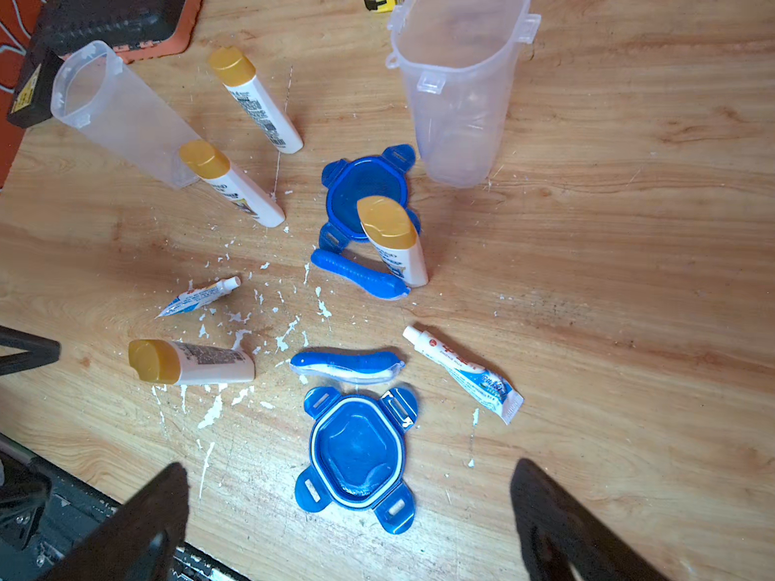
Exercise: find the lateral displacement from the fingertips to the tube. (in inches) Answer: For the fingers to line up with the tube, the hand should shift 3.4 inches to the right.
Please check if the fingers are aligned to the toothbrush within 2 inches. Reply YES or NO. Answer: NO
Please estimate the fingertips' distance from the blue lid. (in inches) Answer: Measured from the fingertips, the blue lid is 8.5 inches away.
How far does the hand have to reach forward to get level with the toothbrush, in inches? Answer: Looking down the gripper's axis, the fingertips are behind the toothbrush by 6.9 inches.
What forward distance along the gripper's pointing direction separates the fingertips from the tube, in inches? Answer: Projected onto the approach axis, the distance from the fingertips to the tube comes to 5.8 inches.
